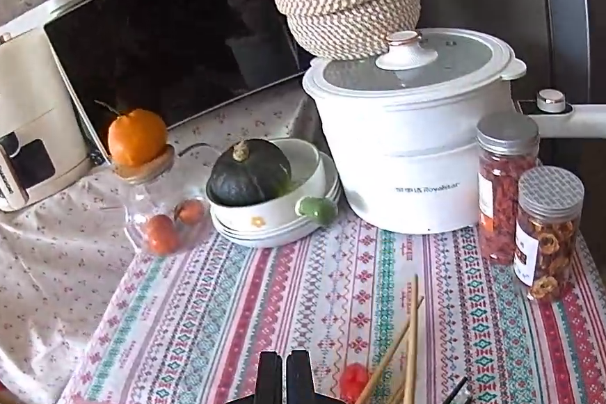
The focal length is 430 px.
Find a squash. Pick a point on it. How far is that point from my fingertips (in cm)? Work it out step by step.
Where the fingertips would meet: at (290, 371), depth ≈ 12.9 cm
Squash: at (254, 171), depth ≈ 49.5 cm
Forward = object depth - fingertip depth = 49.5 - 12.9 = 36.6 cm
Right of the fingertips ≈ -3.9 cm
Down from the fingertips ≈ -13.3 cm
Total distance = sqrt(forward^2 + right^2 + down^2) = sqrt(36.6^2 + (-3.9)^2 + (-13.3)^2) = 39.1 cm
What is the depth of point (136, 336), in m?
0.481
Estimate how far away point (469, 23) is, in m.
0.587
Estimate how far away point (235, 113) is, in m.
0.685
